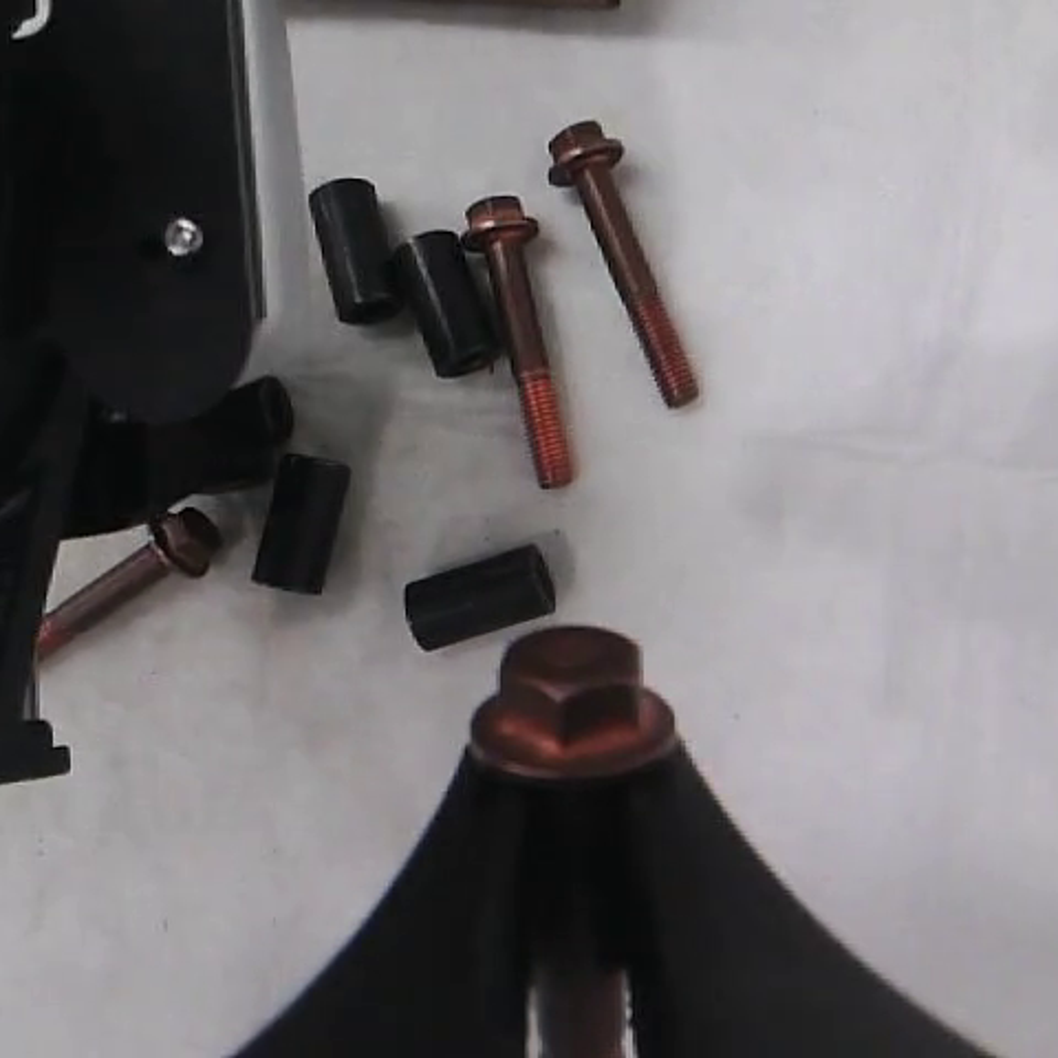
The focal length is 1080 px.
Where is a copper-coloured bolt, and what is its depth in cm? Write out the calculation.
Location: (587, 155)
Endpoints: (575, 126), (659, 391)
Span in pixels = √((659 - 575)² + (391 - 126)²) = 278 px
Real span ≈ 6.8 cm
Depth = focal length · real span / span in pixels = 1080 · 6.8 / 278 = 26.4 cm
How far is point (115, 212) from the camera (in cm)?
14.1
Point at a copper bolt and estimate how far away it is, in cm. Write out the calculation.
Location: (499, 225)
Endpoints: (490, 200), (572, 463)
Span in pixels = √((572 - 490)² + (463 - 200)²) = 275 px
Real span ≈ 6.8 cm
Depth = focal length · real span / span in pixels = 1080 · 6.8 / 275 = 26.7 cm
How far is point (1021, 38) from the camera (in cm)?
26.5
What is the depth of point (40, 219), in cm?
14.4
